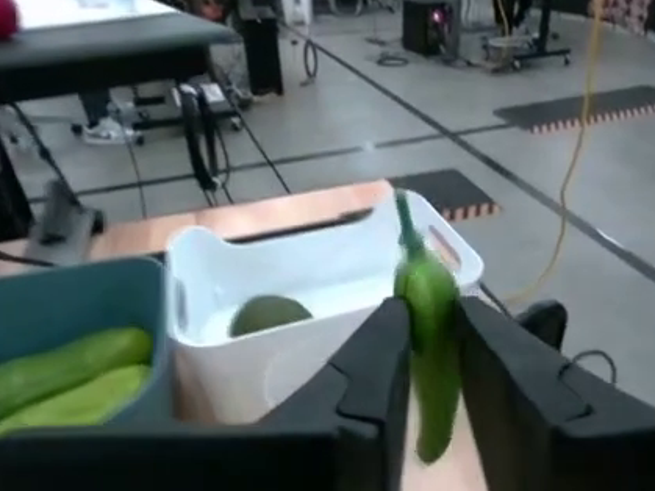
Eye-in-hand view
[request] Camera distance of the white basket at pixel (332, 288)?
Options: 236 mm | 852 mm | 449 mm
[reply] 449 mm
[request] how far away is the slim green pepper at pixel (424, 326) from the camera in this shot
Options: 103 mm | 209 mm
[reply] 103 mm
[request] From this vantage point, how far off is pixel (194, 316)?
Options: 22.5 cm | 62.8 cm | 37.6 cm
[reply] 37.6 cm
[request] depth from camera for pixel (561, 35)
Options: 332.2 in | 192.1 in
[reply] 192.1 in
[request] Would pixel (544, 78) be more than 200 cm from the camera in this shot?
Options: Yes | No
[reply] Yes
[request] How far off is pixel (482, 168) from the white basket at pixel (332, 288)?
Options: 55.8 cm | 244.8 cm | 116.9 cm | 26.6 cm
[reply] 244.8 cm
